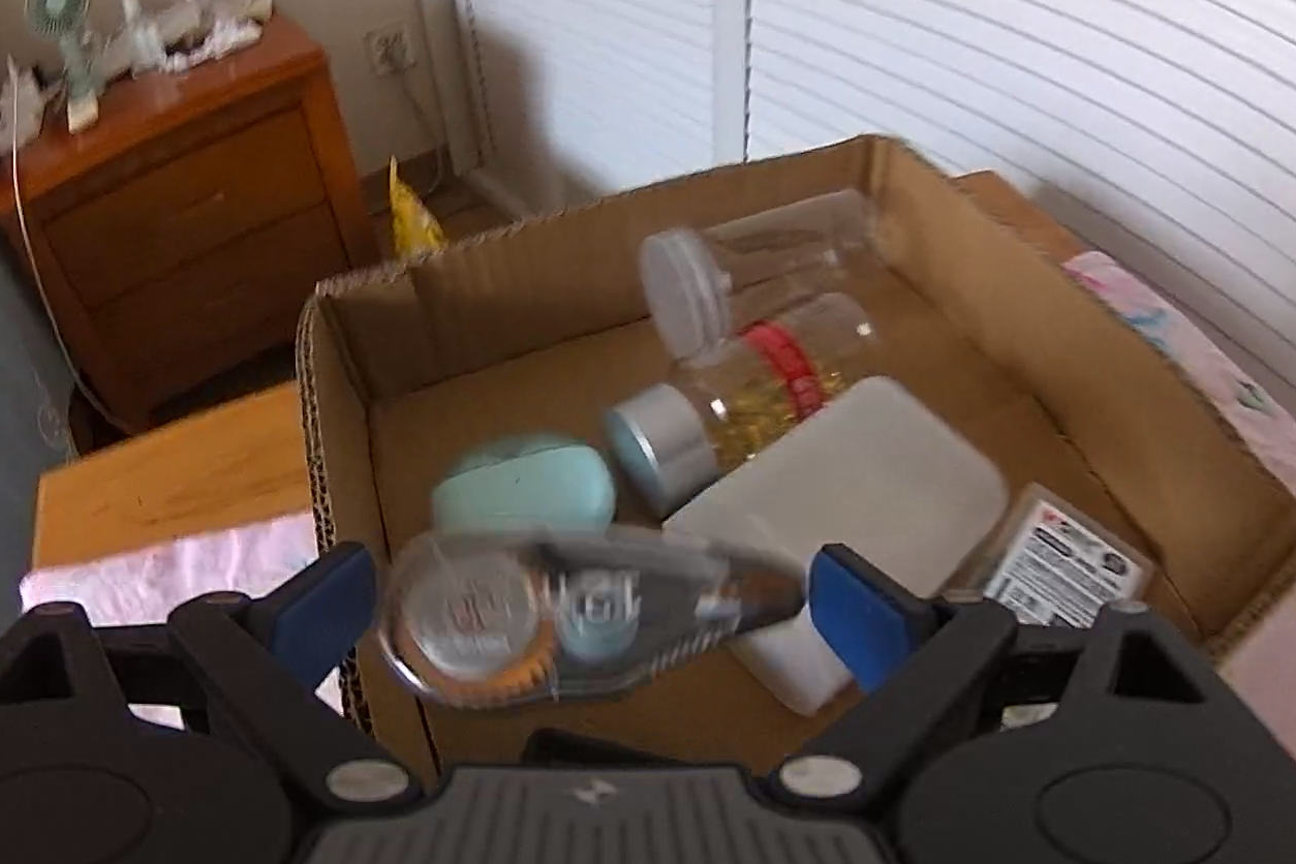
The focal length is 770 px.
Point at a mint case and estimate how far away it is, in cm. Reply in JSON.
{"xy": [526, 490], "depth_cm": 23.7}
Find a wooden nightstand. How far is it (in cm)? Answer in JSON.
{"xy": [190, 216], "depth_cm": 88.3}
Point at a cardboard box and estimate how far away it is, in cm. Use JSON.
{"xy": [1151, 361], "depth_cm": 19.8}
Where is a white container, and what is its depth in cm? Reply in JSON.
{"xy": [852, 505], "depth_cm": 19.4}
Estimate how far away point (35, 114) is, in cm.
81.5
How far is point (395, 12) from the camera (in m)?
1.267
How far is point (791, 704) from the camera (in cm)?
19.1
